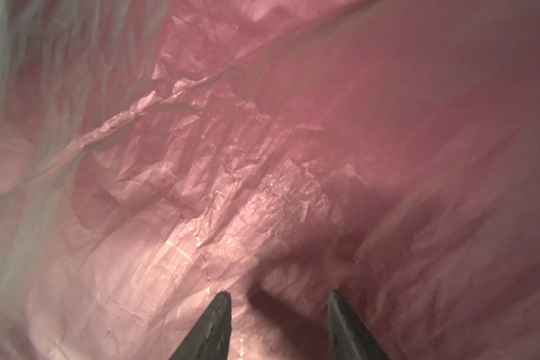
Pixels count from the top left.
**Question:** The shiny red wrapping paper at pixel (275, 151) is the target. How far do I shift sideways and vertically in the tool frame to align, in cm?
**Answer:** left by 0.1 cm / up by 5.3 cm

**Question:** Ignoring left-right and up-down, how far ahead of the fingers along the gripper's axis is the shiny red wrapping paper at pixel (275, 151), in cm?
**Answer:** 4.2 cm

